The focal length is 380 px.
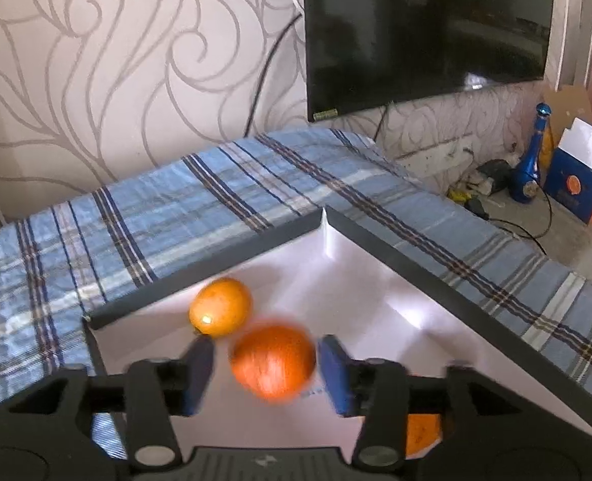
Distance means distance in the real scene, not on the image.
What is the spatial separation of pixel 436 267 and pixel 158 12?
16.92 inches

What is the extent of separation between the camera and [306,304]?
0.761 feet

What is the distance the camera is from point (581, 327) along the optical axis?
203 millimetres

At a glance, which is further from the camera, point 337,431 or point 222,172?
point 222,172

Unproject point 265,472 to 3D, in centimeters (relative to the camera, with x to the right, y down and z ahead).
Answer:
(-0.4, 3.9, 5.5)

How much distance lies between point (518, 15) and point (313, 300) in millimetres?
943

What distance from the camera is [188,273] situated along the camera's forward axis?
21.4 cm

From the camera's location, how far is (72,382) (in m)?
0.08

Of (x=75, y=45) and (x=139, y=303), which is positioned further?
(x=75, y=45)

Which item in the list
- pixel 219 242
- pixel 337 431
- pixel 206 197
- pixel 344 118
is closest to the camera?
pixel 337 431

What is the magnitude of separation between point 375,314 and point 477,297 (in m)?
0.08

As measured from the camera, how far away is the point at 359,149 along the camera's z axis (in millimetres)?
461

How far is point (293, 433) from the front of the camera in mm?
167

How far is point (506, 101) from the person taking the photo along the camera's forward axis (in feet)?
3.29

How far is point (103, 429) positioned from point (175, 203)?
8.56 inches

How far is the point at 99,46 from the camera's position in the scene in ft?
1.22

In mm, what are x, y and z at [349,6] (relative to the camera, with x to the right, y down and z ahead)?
(79, -323, 450)

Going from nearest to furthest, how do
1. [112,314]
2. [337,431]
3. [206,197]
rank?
[337,431]
[112,314]
[206,197]

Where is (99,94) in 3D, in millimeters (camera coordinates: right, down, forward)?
(-243, -187, 404)

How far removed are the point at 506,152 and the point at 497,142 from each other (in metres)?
0.09

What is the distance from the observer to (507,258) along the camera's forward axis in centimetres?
27.1

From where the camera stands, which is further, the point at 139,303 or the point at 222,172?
the point at 222,172

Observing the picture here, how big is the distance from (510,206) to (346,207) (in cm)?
89.9
